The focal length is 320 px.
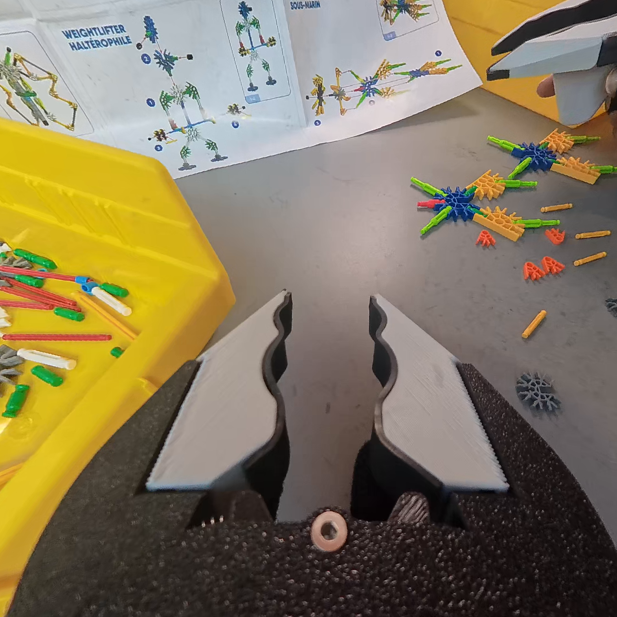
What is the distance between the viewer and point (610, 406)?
0.512 feet

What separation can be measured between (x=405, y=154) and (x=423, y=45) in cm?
14.0

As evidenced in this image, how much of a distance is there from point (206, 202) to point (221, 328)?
0.14 metres

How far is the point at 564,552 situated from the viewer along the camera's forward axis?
4.7cm

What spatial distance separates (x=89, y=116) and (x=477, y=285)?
36.0cm

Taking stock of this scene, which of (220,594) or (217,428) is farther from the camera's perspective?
(217,428)

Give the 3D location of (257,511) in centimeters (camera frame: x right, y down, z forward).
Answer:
(-0.9, 3.7, 5.6)

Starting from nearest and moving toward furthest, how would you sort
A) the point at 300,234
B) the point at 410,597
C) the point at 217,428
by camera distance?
the point at 410,597
the point at 217,428
the point at 300,234

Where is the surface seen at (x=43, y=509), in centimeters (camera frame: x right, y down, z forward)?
(-9.2, 7.1, 11.4)

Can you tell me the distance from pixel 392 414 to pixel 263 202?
247mm

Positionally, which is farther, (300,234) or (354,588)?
(300,234)

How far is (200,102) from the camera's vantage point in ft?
1.08

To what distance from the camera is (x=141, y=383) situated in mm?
137

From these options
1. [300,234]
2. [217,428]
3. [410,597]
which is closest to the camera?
[410,597]

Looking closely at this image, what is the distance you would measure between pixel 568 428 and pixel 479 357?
5.6cm

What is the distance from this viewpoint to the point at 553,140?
0.979 ft

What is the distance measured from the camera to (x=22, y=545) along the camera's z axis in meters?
0.11

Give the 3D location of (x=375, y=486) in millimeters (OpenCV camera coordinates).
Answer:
(33, 87, 146)

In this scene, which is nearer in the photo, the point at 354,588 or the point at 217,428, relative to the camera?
the point at 354,588

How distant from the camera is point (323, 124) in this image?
0.35 metres

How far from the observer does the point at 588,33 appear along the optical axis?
192mm

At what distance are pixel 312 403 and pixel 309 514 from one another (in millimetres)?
54

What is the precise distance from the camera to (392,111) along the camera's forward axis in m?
0.34
